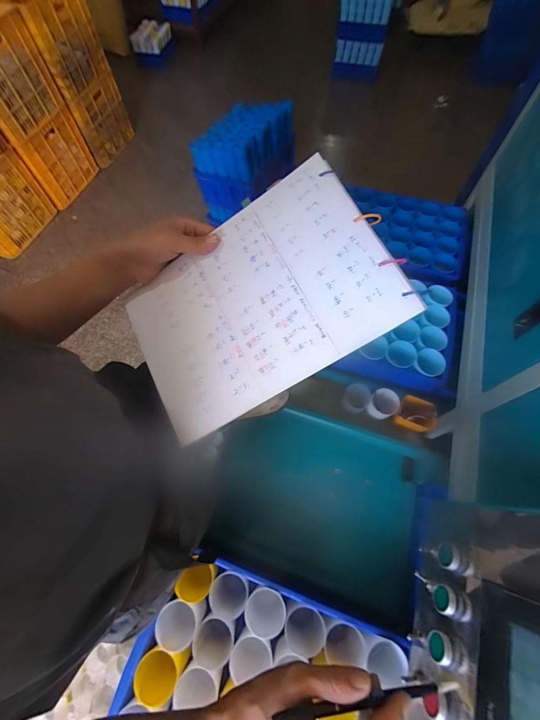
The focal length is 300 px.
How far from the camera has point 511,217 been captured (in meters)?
0.614

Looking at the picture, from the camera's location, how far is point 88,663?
824mm

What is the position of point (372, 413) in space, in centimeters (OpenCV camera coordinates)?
(23.8, 12.4, 69.6)

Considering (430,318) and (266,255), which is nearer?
(266,255)

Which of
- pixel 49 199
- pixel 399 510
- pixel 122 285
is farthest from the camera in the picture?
pixel 49 199

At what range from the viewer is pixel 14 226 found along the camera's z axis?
202.5 cm

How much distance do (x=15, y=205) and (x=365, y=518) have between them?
2.702m

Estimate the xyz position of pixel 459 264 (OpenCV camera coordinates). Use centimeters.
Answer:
(50.2, -25.3, 79.4)

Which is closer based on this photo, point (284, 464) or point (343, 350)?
point (343, 350)

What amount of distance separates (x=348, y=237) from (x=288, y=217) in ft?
0.235

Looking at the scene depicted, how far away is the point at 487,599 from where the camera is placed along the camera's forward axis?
0.304m

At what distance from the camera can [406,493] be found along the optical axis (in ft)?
2.098

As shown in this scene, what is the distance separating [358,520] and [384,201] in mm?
879

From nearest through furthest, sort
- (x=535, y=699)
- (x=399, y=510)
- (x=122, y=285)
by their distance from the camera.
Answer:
(x=535, y=699), (x=122, y=285), (x=399, y=510)

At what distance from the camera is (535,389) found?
1.327 feet

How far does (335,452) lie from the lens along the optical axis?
26.90 inches

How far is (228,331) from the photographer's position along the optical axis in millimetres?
339

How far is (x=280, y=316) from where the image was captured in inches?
12.73

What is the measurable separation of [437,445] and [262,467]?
424 mm

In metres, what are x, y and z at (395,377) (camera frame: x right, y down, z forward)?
(0.293, 0.040, 0.699)

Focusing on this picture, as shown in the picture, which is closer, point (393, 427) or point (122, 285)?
point (122, 285)

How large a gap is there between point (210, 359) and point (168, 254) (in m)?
0.132

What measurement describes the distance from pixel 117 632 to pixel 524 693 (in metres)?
0.434
